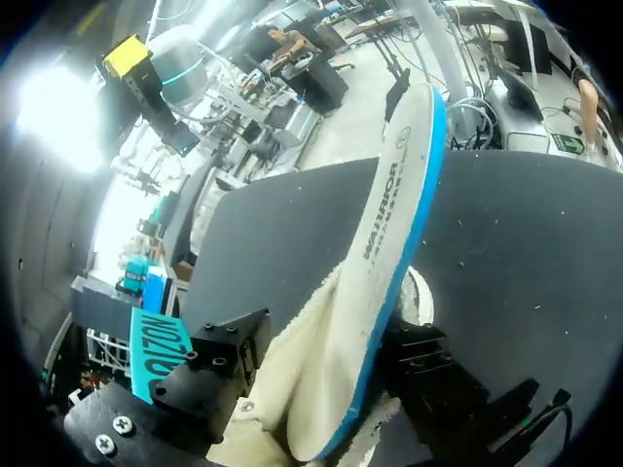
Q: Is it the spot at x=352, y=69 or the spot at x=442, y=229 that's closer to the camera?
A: The spot at x=442, y=229
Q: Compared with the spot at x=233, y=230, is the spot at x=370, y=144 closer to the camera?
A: No
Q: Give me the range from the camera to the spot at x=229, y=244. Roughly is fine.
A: 38 cm
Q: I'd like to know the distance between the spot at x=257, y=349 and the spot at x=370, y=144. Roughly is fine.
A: 144 cm
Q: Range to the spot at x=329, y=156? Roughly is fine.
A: 152 cm
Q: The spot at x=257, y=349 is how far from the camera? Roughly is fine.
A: 8 cm
